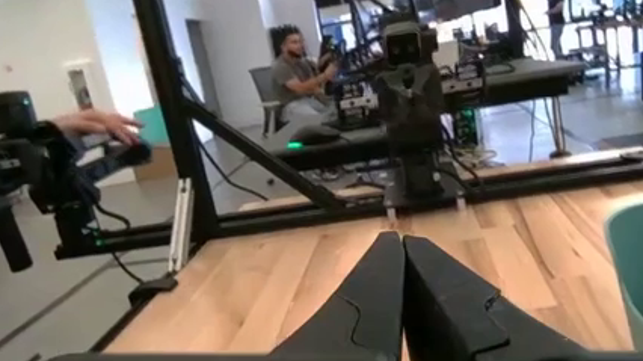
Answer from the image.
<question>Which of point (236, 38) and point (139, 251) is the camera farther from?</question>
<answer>point (236, 38)</answer>
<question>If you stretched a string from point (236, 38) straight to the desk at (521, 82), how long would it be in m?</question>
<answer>5.033 metres</answer>
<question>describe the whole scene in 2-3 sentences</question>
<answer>A dark two-fingered gripper points out over a wood-plank work surface, with part of a pale green object at the right edge. Black frame bars and robot hardware stand around the table, and a hand reaches in at the left. Behind them is a bright workspace with a person sitting in a chair, more equipment and cables on the floor.</answer>
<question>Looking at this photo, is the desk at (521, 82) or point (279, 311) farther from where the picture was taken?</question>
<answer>the desk at (521, 82)</answer>
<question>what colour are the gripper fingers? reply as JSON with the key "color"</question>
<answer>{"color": "black"}</answer>
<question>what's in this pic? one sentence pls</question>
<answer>A wrist-camera view of a black gripper over a light wooden tabletop, with a black metal frame, robot equipment and a seated person in the background.</answer>
